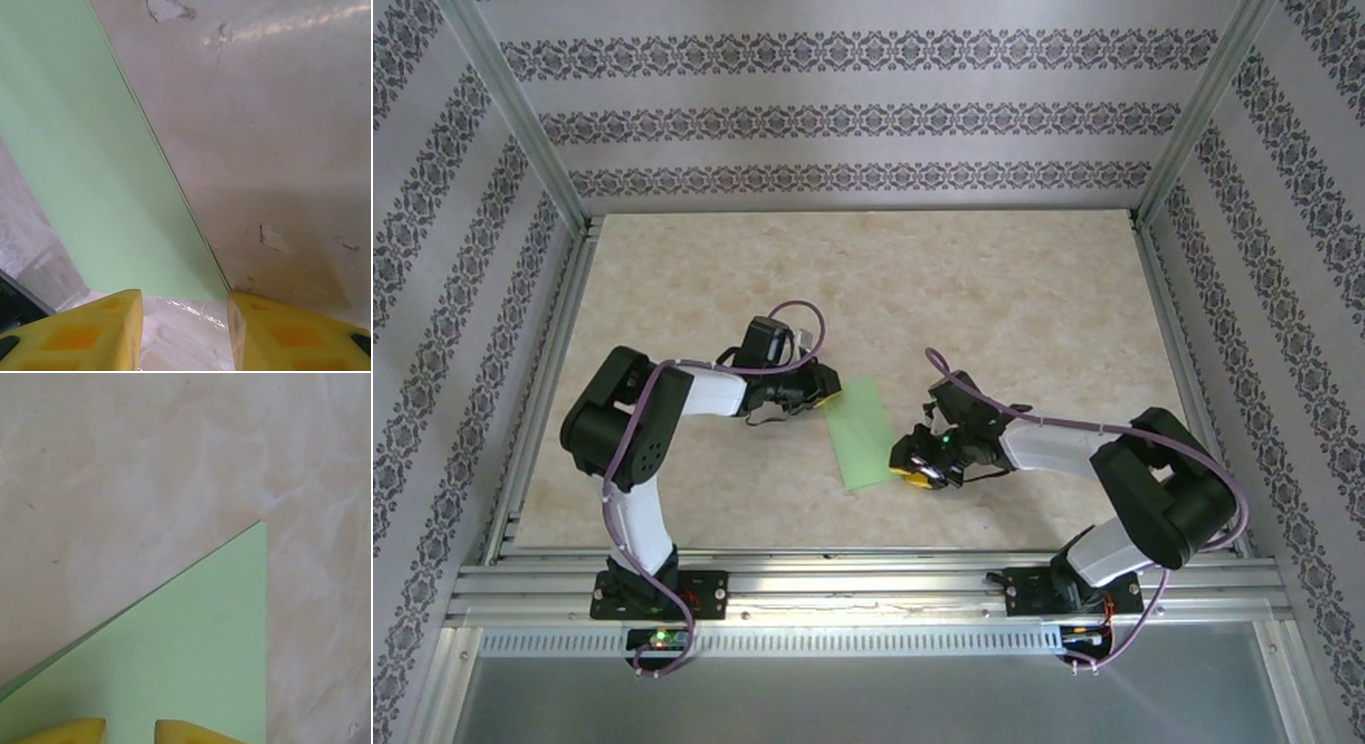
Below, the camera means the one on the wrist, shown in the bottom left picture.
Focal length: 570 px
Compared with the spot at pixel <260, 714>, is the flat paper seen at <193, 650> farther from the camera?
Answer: No
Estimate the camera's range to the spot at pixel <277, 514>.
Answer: 14.0 centimetres
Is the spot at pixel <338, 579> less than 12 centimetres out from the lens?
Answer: No
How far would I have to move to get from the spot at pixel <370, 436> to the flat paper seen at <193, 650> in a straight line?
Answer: 10.1 centimetres
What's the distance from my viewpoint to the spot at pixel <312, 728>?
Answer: 19.4 centimetres
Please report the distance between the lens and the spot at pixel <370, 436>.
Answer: 18.3 centimetres
